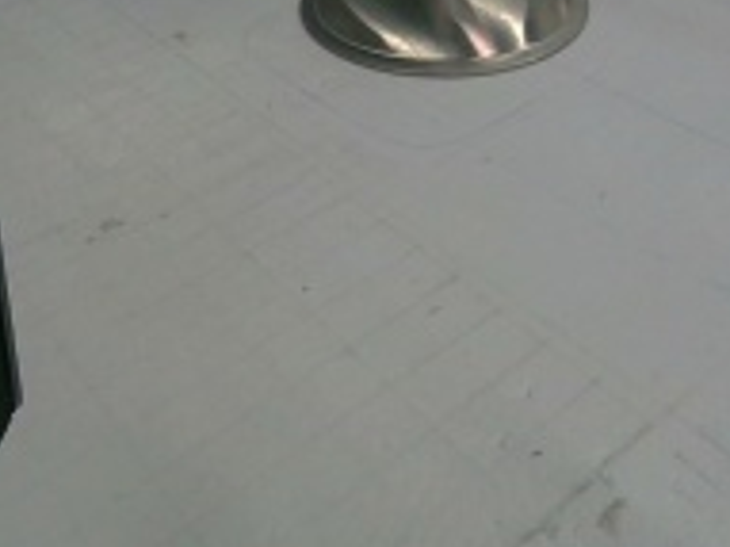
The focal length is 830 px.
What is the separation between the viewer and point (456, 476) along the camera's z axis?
23.2 centimetres

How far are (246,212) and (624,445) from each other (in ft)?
0.510

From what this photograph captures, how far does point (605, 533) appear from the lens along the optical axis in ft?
0.723

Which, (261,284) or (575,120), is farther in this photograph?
(575,120)

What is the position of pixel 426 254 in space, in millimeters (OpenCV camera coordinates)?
(21, -7, 294)

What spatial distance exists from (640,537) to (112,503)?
0.455ft

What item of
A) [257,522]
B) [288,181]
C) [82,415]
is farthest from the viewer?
[288,181]

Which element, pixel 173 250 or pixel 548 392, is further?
pixel 173 250

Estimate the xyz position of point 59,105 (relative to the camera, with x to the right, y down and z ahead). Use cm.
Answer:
(-14.1, -7.7, 36.9)

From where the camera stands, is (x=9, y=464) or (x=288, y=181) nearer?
(x=9, y=464)

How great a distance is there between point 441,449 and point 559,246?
0.310ft

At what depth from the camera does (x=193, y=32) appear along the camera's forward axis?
1.360 ft

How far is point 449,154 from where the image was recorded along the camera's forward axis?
13.22 inches

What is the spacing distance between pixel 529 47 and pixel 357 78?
81 mm

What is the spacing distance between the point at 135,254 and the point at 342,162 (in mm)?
90

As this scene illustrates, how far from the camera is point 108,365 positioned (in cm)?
26.1

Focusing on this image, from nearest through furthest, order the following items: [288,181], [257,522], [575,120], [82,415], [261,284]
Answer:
[257,522] → [82,415] → [261,284] → [288,181] → [575,120]

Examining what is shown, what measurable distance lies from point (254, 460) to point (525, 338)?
0.092 m

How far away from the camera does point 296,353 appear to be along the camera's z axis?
10.37 inches

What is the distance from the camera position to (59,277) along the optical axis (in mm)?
289

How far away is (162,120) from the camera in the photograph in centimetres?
35.7

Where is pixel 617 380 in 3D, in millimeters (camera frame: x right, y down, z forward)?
(74, 31, 255)

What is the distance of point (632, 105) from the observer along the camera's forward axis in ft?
1.172
